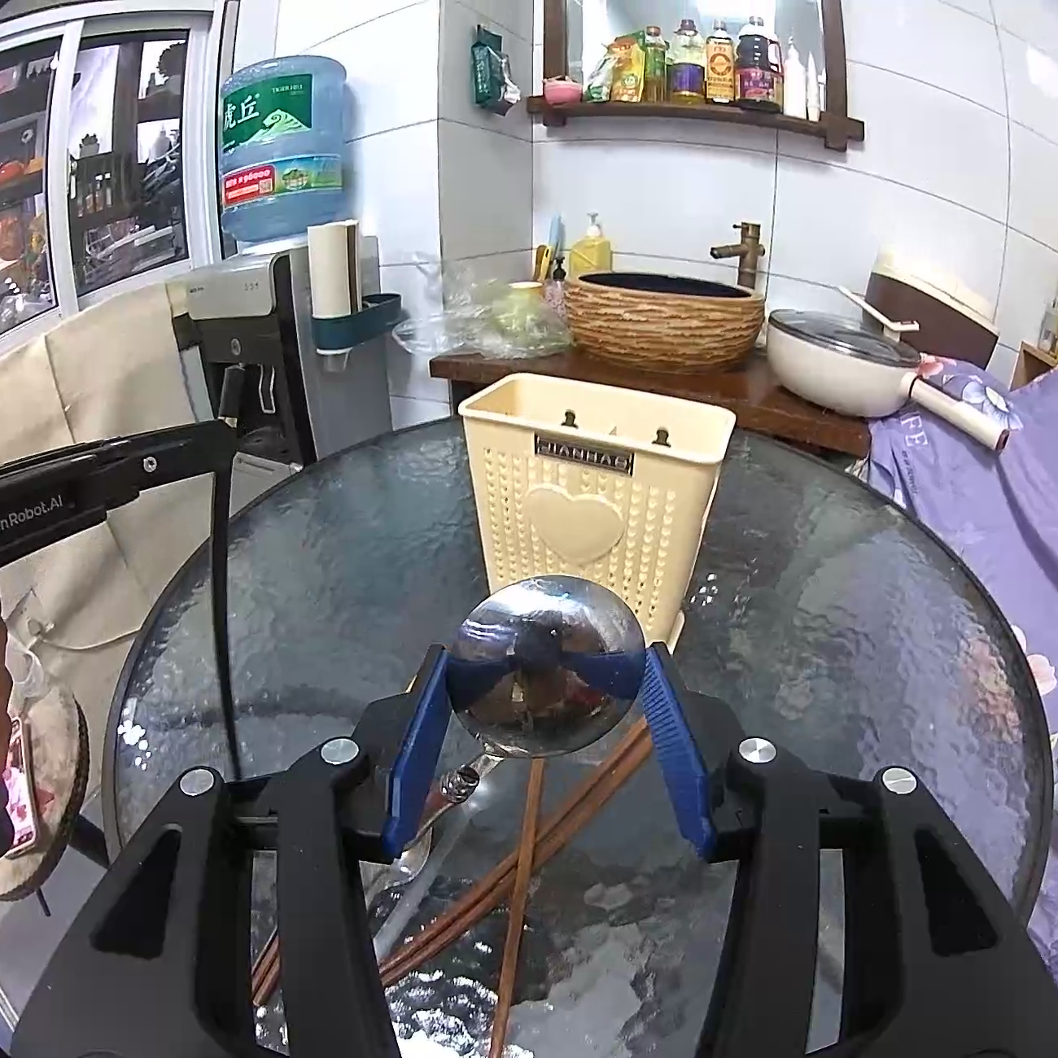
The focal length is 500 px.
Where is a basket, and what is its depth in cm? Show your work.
Pixel: (593, 483)
Edge pixels: (470, 468), (702, 529)
Size in the image = √((702 - 470)² + (529 - 468)²) = 240 px
Physical size ≈ 13.2 cm
Distance = focal length × physical size / size in the image = 500 × 13.2 / 240 = 27.5 cm
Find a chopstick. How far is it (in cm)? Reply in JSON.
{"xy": [526, 850], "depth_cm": 20.6}
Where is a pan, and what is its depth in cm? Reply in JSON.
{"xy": [832, 361], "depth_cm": 63.2}
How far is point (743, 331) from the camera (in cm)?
76.5
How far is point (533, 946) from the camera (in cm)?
16.9
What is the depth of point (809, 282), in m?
0.930
